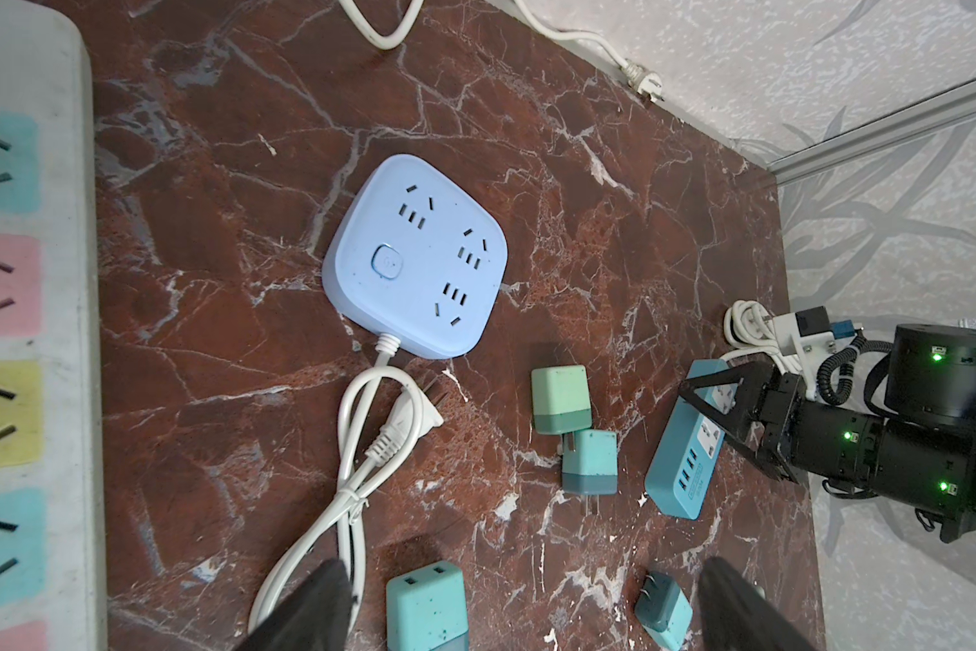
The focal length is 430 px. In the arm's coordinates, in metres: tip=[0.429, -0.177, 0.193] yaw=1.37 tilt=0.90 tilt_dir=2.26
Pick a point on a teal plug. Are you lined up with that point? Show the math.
Teal plug: at (428, 613)
Going straight down, the gripper lands at: (307, 492)
Gap right in the picture ≈ 0.061 m
Gap up in the picture ≈ -0.063 m
Picture right, in the arm's axes = (cos(yaw), sin(yaw)) = (cos(1.37), sin(1.37)) = (0.199, 0.980)
Picture up, in the arm's axes = (-sin(yaw), cos(yaw)) = (-0.980, 0.199)
Move = gap right · picture right + gap up · picture up = 0.061 · (0.199, 0.980) + (-0.063) · (-0.980, 0.199) = (0.074, 0.047) m
Goal = tip + move = (0.429, -0.177) + (0.074, 0.047) = (0.503, -0.130) m
Length of the move = √(0.074² + 0.047²) = 0.088 m
Lined up (within 0.02 m)? 0.088 ≥ 0.02, so no
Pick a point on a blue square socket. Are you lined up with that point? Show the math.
Blue square socket: at (418, 256)
Going straight down, the gripper lands at: (307, 492)
Gap right in the picture ≈ 0.041 m
Gap up in the picture ≈ 0.124 m
Picture right, in the arm's axes = (cos(yaw), sin(yaw)) = (cos(1.37), sin(1.37)) = (0.199, 0.980)
Picture up, in the arm's axes = (-sin(yaw), cos(yaw)) = (-0.980, 0.199)
Move = gap right · picture right + gap up · picture up = 0.041 · (0.199, 0.980) + 0.124 · (-0.980, 0.199) = (-0.113, 0.065) m
Goal = tip + move = (0.429, -0.177) + (-0.113, 0.065) = (0.316, -0.112) m
Length of the move = √((-0.113)² + 0.065²) = 0.130 m
Lined up (within 0.02 m)? 0.130 ≥ 0.02, so no
